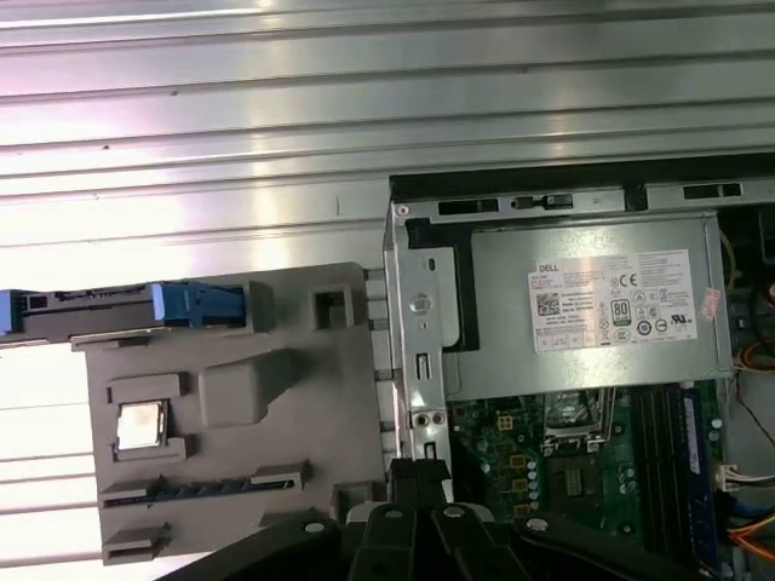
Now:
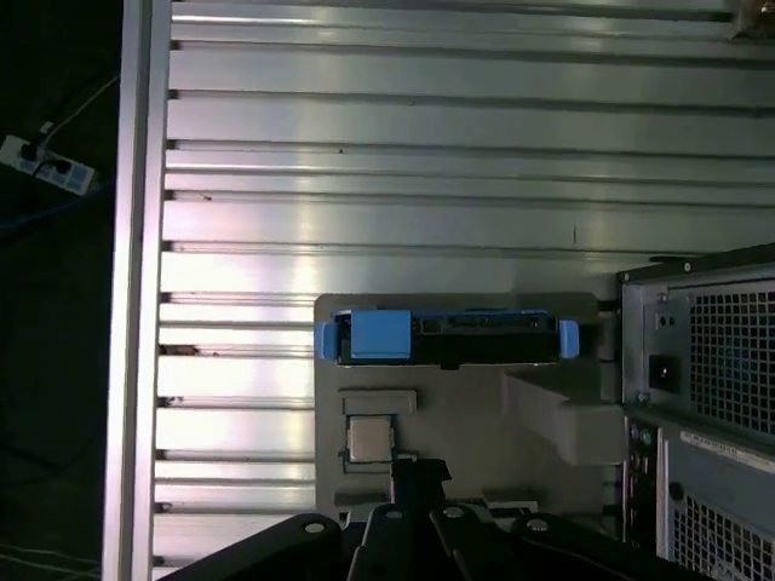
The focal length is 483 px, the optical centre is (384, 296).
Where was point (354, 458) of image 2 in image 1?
[122, 446]
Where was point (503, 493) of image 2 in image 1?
[281, 468]
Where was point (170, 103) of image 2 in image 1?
out of view
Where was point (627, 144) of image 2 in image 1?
[389, 111]
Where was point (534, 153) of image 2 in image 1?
[296, 129]
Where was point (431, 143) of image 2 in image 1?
[192, 129]
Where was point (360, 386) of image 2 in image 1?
[131, 375]
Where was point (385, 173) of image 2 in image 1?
[149, 164]
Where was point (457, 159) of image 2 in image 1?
[218, 142]
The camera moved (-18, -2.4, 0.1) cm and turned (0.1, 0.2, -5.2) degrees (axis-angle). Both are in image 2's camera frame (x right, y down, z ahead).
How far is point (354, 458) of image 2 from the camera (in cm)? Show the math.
Same point in image 1: (122, 446)
Lens distortion: small
Corrected for the turn = (122, 446) rotated by (-0.1, -0.2, 5.2) degrees = (107, 423)
Disparity in x = 107 - 354 = -247 px
Pixels from centre = 107 - 384 = -277 px
Depth = (focal length * move right - pixels from centre * move ahead) / disparity = (483 * (-18) - (-277) * 0.1) / (-247) = (-8694 - (-27.7)) / (-247) = -8666.3 / (-247) = 35.1 cm
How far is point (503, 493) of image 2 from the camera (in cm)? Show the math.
Same point in image 1: (281, 468)
Lens distortion: small
Corrected for the turn = (281, 468) rotated by (-0.1, -0.2, 5.2) degrees = (264, 459)
Disparity in x = 264 - 503 = -239 px
Pixels from centre = 264 - 384 = -120 px
Depth = (focal length * move right - pixels from centre * move ahead) / disparity = (483 * (-18) - (-120) * 0.1) / (-239) = (-8694 - (-12)) / (-239) = -8682 / (-239) = 36.3 cm
